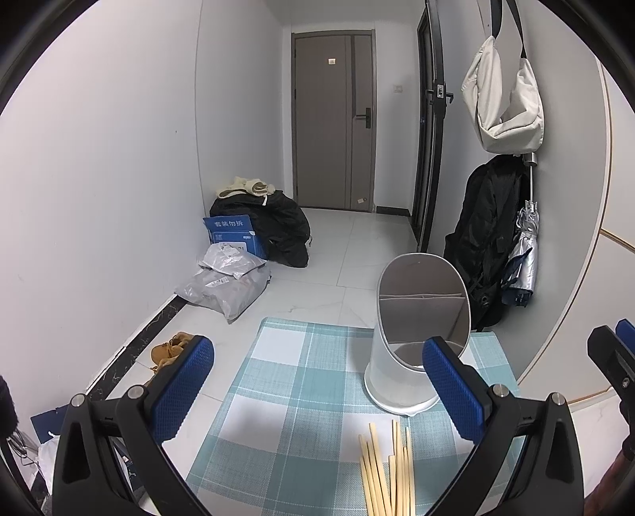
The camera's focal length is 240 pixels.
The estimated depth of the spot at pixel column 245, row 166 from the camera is 1610 mm.
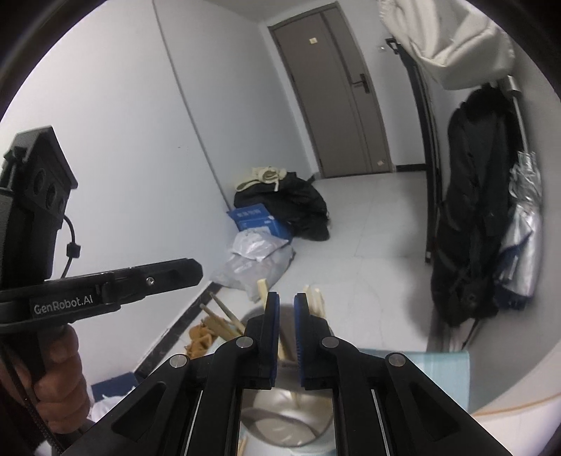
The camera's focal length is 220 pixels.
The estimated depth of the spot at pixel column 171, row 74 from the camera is 860 mm.
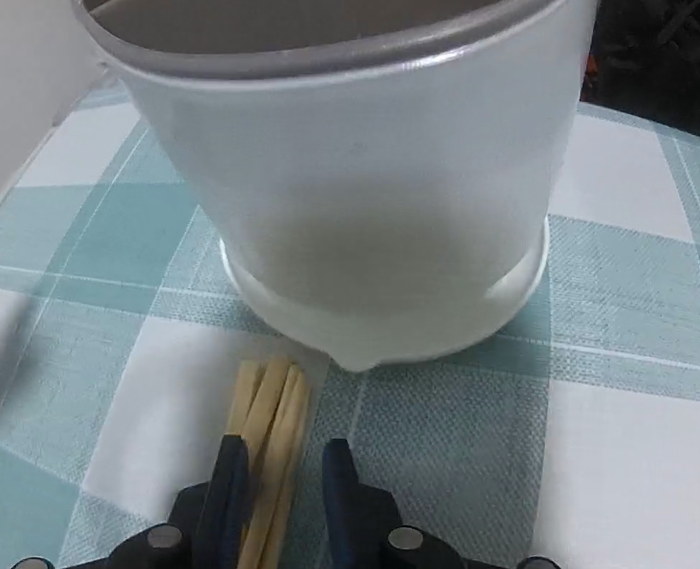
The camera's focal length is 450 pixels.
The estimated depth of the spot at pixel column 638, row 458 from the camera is 111 mm.
